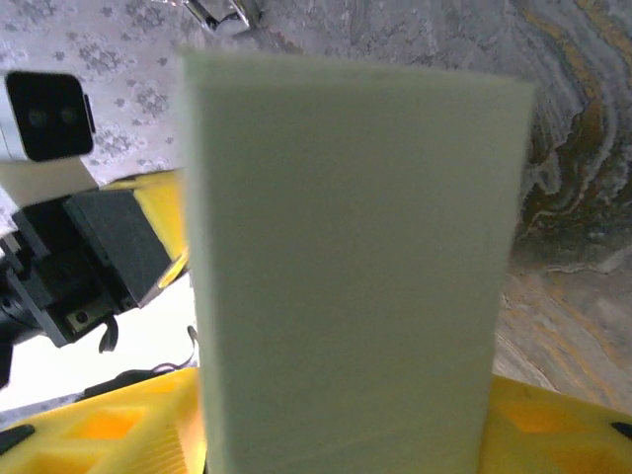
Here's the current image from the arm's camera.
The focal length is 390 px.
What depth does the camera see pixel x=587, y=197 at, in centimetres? roughly 7.7 centimetres
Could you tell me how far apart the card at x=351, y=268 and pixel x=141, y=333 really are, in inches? roughly 30.0 inches
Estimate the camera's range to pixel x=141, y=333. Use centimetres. roughly 71.7 centimetres
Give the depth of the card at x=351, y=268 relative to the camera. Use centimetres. roughly 5.4 centimetres
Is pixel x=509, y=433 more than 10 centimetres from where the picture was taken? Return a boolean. false
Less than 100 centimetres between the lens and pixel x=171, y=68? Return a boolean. true
